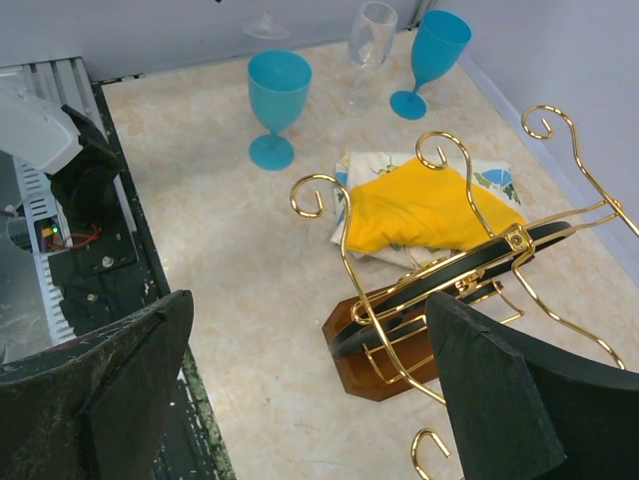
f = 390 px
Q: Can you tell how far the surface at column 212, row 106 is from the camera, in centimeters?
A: Approximately 67.4 centimeters
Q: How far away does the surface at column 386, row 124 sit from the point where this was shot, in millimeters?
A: Approximately 726 millimeters
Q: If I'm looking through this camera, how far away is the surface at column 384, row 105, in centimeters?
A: Approximately 74.7 centimeters
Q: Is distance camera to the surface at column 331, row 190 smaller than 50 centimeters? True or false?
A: False
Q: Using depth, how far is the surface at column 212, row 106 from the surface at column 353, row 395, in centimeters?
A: Approximately 51.8 centimeters
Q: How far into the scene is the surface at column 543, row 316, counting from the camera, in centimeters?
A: Approximately 60.2 centimeters
